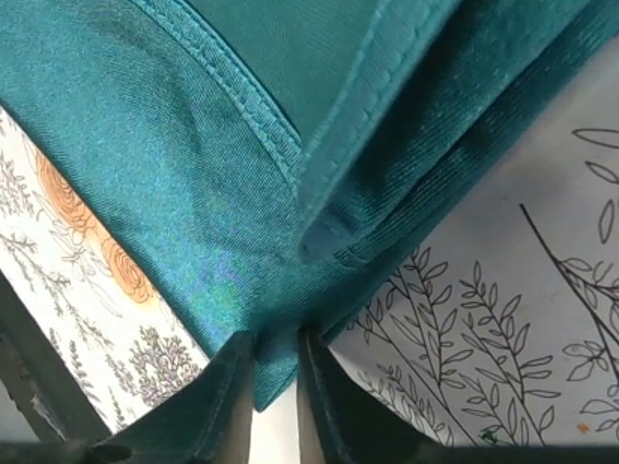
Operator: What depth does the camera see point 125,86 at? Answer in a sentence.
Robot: Point 125,86 sits about 161 millimetres away.
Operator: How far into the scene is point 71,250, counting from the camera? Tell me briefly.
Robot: Roughly 234 millimetres from the viewpoint.
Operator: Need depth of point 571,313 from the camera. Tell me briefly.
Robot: Around 108 millimetres.
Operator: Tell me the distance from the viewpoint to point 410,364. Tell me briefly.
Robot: Maybe 137 millimetres.
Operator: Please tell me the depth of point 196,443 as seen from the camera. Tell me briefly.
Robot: Maybe 76 millimetres.
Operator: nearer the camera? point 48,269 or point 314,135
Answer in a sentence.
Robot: Point 314,135 is closer to the camera.
